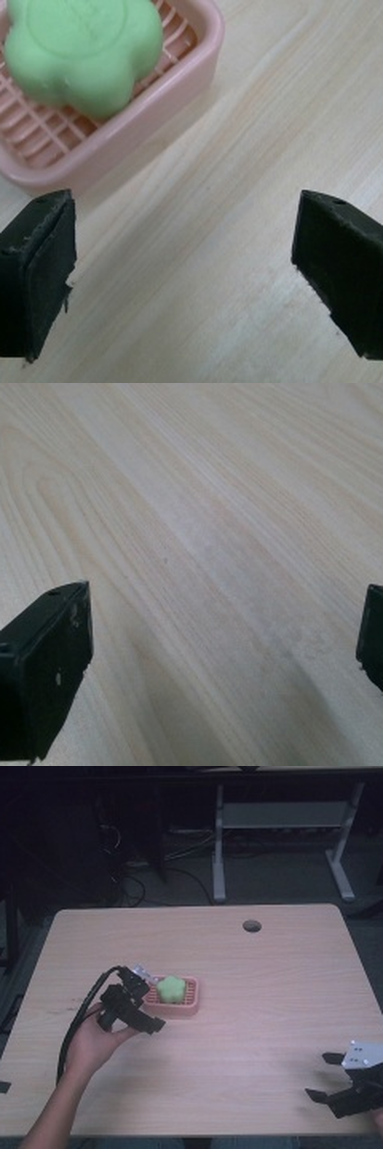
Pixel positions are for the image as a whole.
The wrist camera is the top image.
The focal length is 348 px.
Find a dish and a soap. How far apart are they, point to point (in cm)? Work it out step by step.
Dish: at (56, 169), depth ~ 14.1 cm
Soap: at (83, 50), depth ~ 13.0 cm
Gap across the image ~ 4.6 cm
Depth gap = 14.1 - 13.0 = 1.1 cm
Total distance = sqrt(gap across the image**2 + depth gap**2) = sqrt(4.6**2 + 1.1**2) = 4.7 cm
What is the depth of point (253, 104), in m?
0.184
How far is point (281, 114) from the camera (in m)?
0.183
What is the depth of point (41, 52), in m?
0.129
